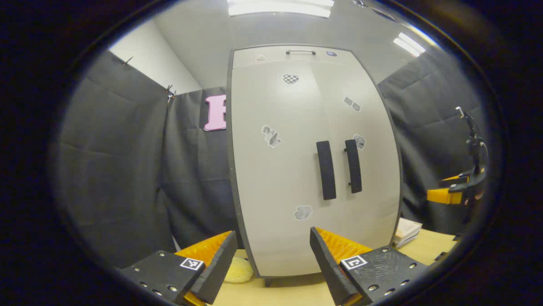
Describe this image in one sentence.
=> A fisheye view past a gripper's two orange and black fingers shows a tall pale cabinet with two dark handles and a few stickers, with dark curtains on both sides and a pink letter-shaped piece to the left.
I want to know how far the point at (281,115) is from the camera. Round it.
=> ~0.39 meters.
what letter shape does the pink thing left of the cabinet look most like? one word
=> E
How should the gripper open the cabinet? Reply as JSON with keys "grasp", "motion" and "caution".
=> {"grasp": "close the fingers around one of the two dark vertical handles", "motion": "pull gently outward, following the door's arc if it swings", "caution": "don't force it if it resists, and keep clear of the other handle"}
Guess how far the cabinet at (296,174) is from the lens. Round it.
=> ~0.36 meters.
